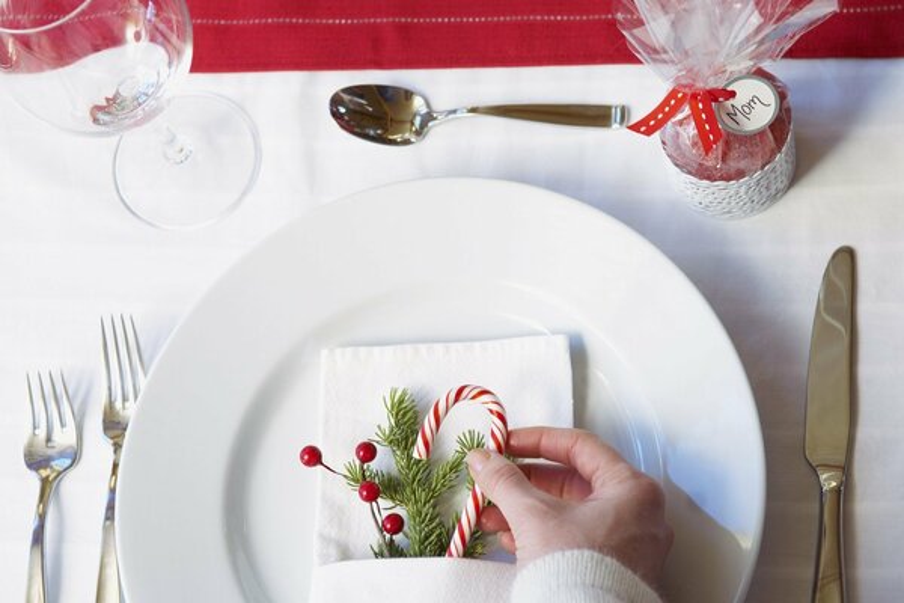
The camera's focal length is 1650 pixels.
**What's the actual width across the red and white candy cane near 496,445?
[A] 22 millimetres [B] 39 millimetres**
B

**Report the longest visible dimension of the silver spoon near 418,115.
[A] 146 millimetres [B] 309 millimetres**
A

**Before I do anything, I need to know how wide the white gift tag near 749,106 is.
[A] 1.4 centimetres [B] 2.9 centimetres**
B

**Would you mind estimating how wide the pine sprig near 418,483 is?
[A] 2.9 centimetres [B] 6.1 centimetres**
B

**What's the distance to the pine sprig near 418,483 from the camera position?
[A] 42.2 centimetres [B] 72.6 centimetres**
B

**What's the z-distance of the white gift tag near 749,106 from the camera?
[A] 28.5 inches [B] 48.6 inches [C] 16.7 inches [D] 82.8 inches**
A

